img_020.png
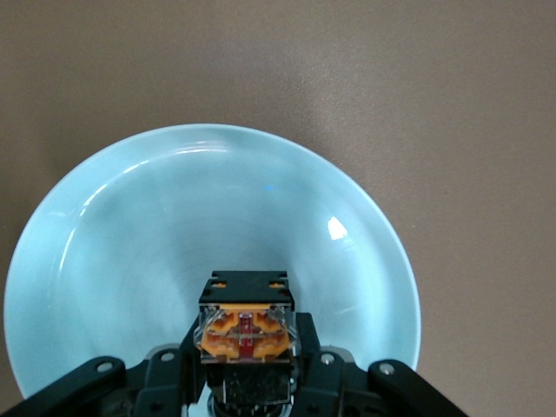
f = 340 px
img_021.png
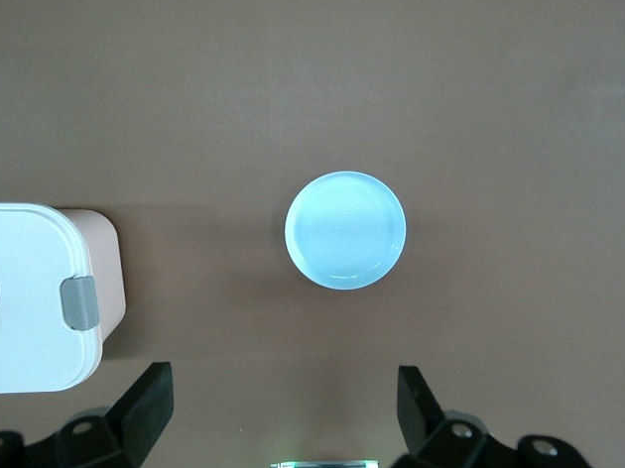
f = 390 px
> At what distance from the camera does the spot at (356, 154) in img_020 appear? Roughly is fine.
155 millimeters.
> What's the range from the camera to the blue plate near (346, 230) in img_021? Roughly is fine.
597 millimeters.
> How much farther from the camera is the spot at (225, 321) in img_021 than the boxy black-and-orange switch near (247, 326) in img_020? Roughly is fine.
516 millimeters.
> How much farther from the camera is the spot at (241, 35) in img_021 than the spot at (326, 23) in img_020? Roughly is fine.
399 millimeters.
